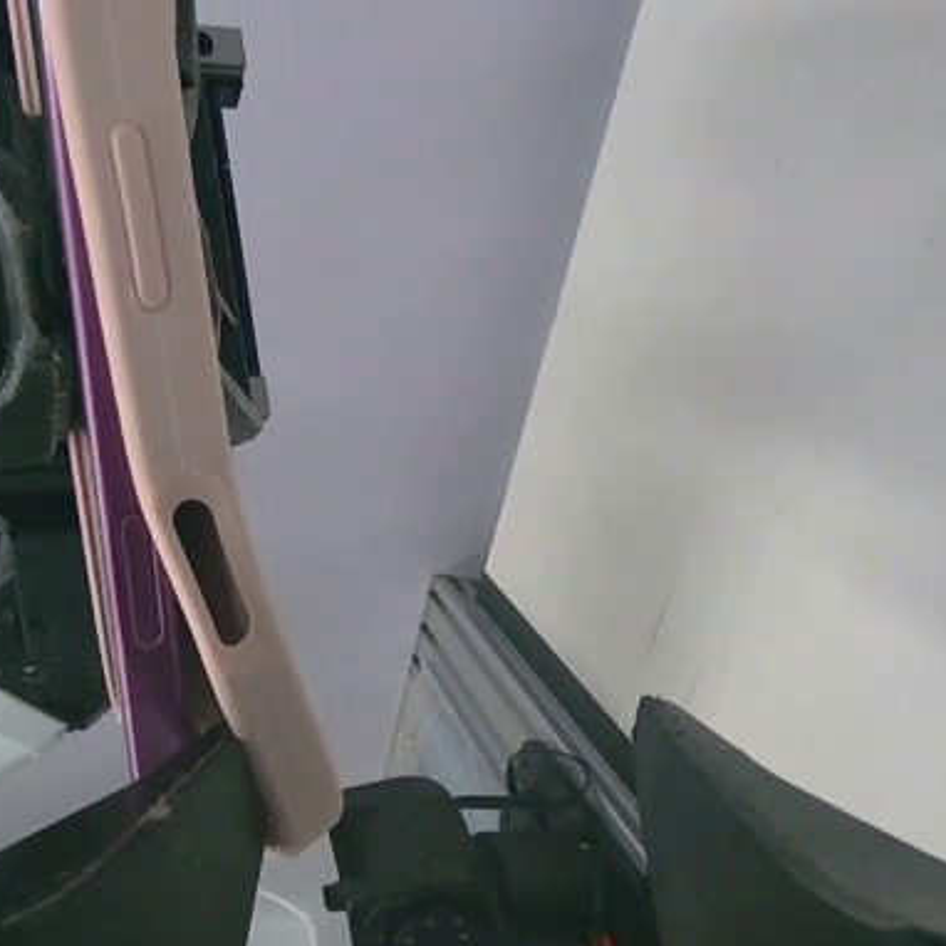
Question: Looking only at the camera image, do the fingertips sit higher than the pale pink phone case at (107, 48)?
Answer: No

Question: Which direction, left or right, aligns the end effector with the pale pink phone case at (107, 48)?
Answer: Left

